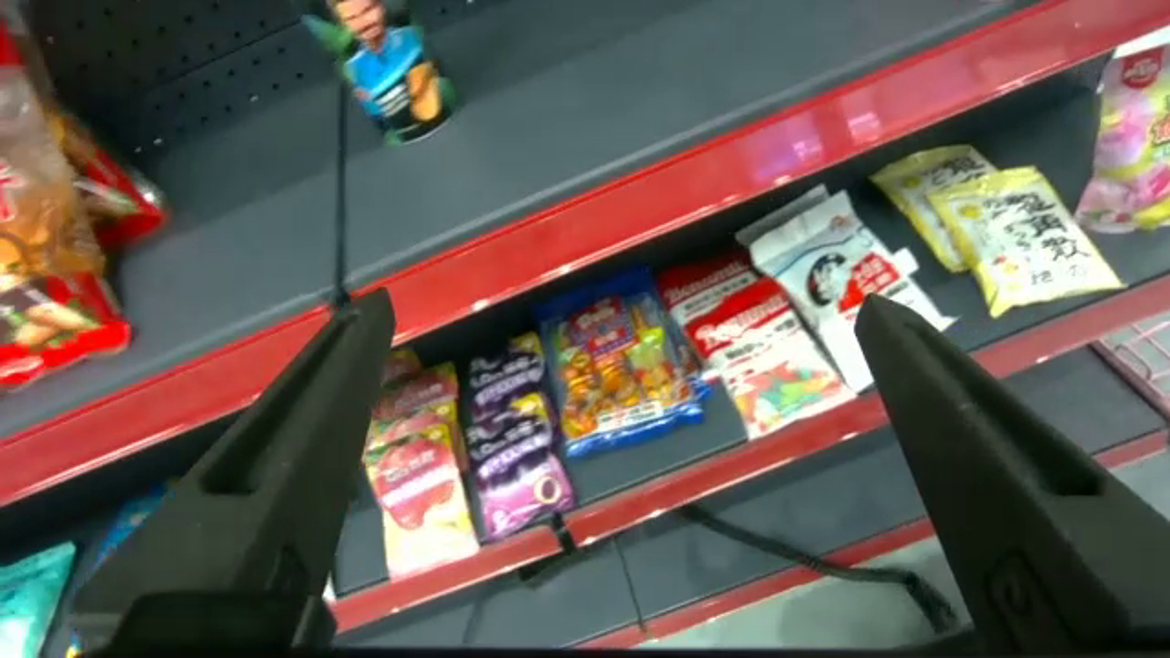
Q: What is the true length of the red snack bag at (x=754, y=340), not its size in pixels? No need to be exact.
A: around 166 mm
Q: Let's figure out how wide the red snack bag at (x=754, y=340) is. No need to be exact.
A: around 108 mm
